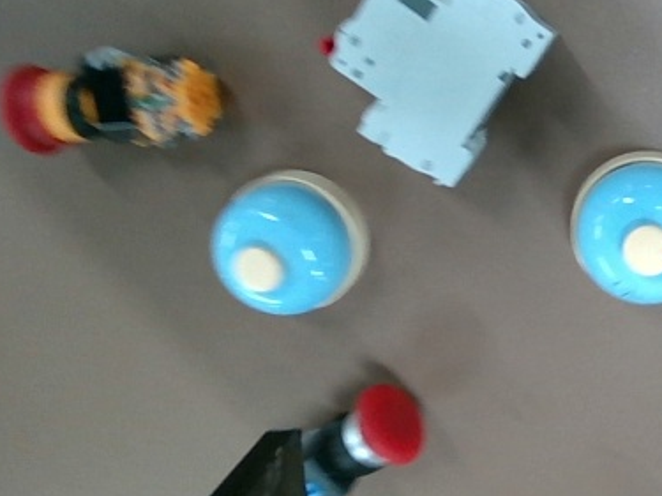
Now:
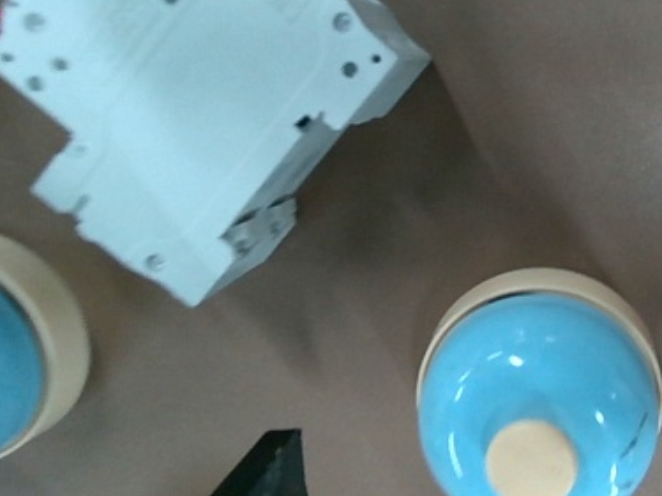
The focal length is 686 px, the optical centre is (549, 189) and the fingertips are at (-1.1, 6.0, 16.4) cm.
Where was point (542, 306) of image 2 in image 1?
[642, 168]
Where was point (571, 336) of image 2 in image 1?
[661, 183]
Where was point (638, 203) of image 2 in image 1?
out of view
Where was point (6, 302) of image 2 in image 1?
[331, 210]
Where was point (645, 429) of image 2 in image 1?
out of view
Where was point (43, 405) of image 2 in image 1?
[350, 271]
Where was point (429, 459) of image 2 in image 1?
[585, 264]
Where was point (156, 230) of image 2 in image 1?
[427, 147]
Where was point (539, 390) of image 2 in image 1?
[646, 214]
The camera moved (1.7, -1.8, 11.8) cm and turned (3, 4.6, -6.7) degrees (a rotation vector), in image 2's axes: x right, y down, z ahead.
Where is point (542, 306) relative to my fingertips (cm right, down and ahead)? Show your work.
In image 1: (642, 168)
Lens distortion: small
Without the rotation = (642, 168) rotated by (-3, -4.6, 6.7) degrees = (586, 212)
Disparity in y = 212 − 306 = -94 px
Pixels from centre = 212 − 189 = 23 px
Depth = (focal length × move down − pixels from centre × move ahead) ÷ disparity = (686 × (-1.8) − 23 × 11.8) ÷ (-94) = (-1234.8 − 271.4) ÷ (-94) = -1506.2 ÷ (-94) = 16.0 cm
Right of the camera = (x − centre x) × depth ÷ focal length = (542 − 549) × 16.0 ÷ 686 = -0.2 cm
Down from the camera = (y − centre y) × depth ÷ focal length = (306 − 189) × 16.0 ÷ 686 = 2.7 cm
Offset = (right, down, depth) − fingertips = (-0.2, 2.7, 16.0) − (-1.1, 6.0, 16.4) = (0.9, -3.3, -0.4) cm
Would closing now pinch that exact spot? no
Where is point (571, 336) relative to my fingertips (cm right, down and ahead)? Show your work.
In image 1: (661, 183)
Lens distortion: small
Without the rotation = (661, 183) rotated by (-3, -4.6, 6.7) degrees = (603, 229)
Disparity in y = 229 − 336 = -107 px
Pixels from centre = 229 − 189 = 40 px
Depth = (focal length × move down − pixels from centre × move ahead) ÷ disparity = (686 × (-1.8) − 40 × 11.8) ÷ (-107) = (-1234.8 − 472) ÷ (-107) = -1706.8 ÷ (-107) = 16.0 cm
Right of the camera = (x − centre x) × depth ÷ focal length = (571 − 549) × 16.0 ÷ 686 = 0.5 cm
Down from the camera = (y − centre y) × depth ÷ focal length = (336 − 189) × 16.0 ÷ 686 = 3.4 cm
Offset = (right, down, depth) − fingertips = (0.5, 3.4, 16.0) − (-1.1, 6.0, 16.4) = (1.6, -2.6, -0.4) cm
Would closing now pinch that exact spot? no
